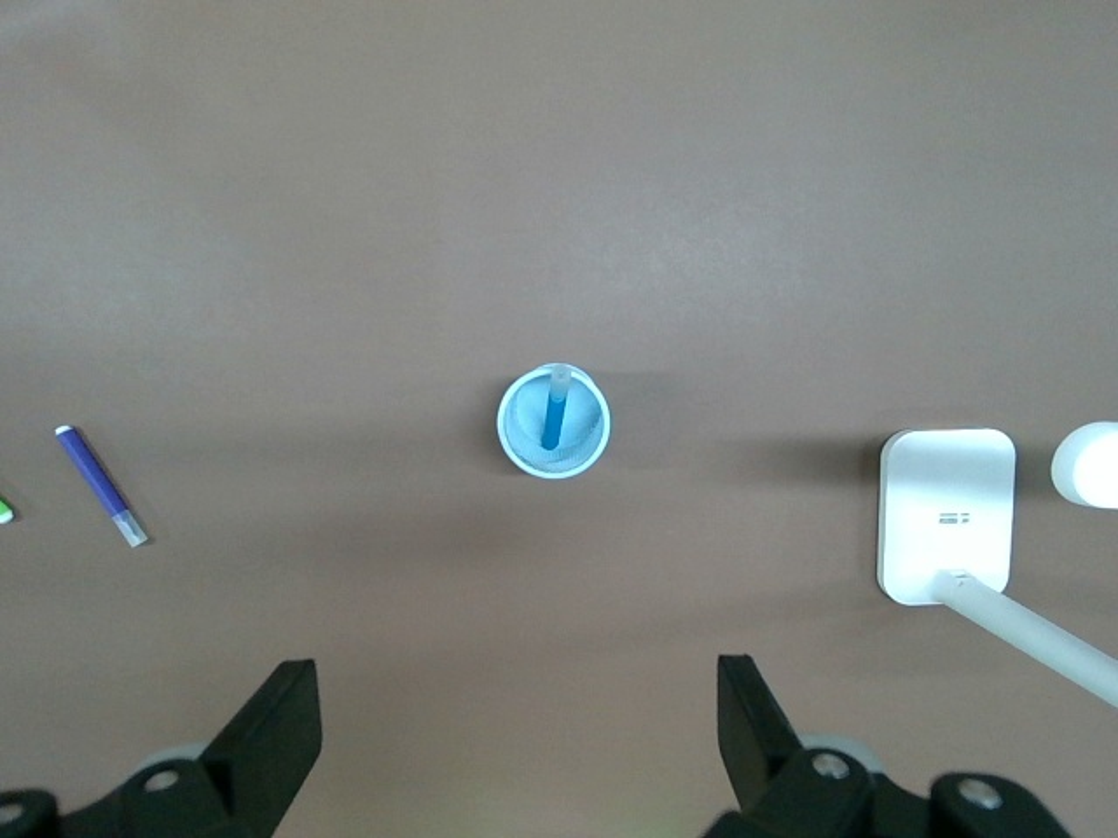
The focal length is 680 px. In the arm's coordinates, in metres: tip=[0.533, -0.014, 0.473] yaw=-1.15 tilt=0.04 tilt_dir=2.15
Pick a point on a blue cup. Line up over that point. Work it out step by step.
Blue cup: pixel (554, 423)
Where the gripper would land: (565, 425)
Gap right in the image ≈ -0.010 m
Gap up in the image ≈ 0.003 m
Image right, in the arm's axes = (cos(yaw), sin(yaw)) = (cos(-1.15), sin(-1.15)) = (0.408, -0.913)
Image up, in the arm's axes = (-sin(yaw), cos(yaw)) = (0.913, 0.408)
Move = gap right × image right + gap up × image up = -0.010 × (0.408, -0.913) + 0.003 × (0.913, 0.408) = (-0.001, 0.010) m
Target = tip + move = (0.533, -0.014) + (-0.001, 0.010) = (0.532, -0.004) m
Distance to move = √((-0.001)² + 0.010²) = 0.010 m
Lined up already (within 0.02 m)? 0.010 < 0.02, so yes
